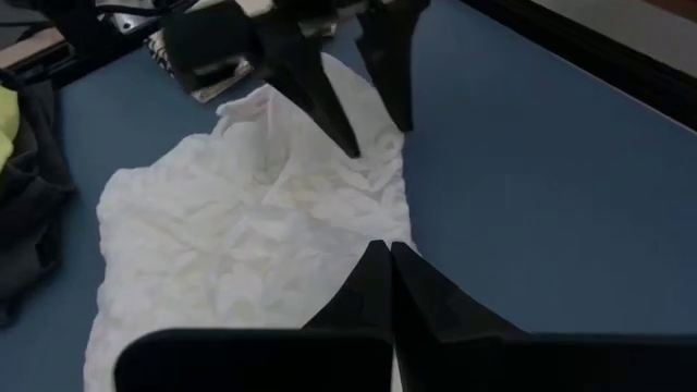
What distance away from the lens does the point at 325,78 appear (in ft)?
0.69

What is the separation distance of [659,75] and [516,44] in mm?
109

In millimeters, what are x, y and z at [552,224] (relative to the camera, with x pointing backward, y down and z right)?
(-227, 18, 132)

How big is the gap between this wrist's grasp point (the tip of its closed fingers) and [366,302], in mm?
41

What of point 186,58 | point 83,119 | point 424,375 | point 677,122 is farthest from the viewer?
point 83,119

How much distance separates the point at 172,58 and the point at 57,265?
0.745ft

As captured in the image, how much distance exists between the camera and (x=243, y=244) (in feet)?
0.78

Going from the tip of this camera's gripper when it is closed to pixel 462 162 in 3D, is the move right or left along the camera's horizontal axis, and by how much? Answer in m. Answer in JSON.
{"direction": "right", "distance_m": 0.074}

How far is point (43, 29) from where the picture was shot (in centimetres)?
46.7

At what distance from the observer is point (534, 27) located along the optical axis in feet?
1.02

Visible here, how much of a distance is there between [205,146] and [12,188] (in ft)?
0.52

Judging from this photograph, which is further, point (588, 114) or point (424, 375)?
point (588, 114)

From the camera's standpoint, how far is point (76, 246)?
29.1cm

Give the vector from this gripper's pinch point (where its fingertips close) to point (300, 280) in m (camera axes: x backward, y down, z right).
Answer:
(-0.109, 0.033, -0.041)

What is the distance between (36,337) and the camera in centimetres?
25.5

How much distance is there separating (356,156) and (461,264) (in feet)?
0.32

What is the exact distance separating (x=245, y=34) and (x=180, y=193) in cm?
14.0

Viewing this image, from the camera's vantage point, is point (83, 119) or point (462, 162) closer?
point (462, 162)

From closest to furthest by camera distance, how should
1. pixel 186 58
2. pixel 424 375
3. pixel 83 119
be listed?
pixel 424 375 → pixel 186 58 → pixel 83 119

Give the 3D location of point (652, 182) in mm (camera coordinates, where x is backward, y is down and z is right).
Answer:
(-229, -10, 200)

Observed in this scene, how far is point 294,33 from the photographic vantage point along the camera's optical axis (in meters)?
0.20

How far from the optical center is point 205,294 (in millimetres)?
226

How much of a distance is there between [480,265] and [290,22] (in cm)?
18.5

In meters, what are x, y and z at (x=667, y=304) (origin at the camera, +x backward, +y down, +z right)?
(-0.192, 0.059, 0.175)

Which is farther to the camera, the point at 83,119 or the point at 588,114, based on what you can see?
the point at 83,119

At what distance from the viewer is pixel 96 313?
0.26 meters

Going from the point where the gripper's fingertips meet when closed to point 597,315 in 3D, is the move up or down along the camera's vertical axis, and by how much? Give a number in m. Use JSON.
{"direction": "down", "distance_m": 0.047}
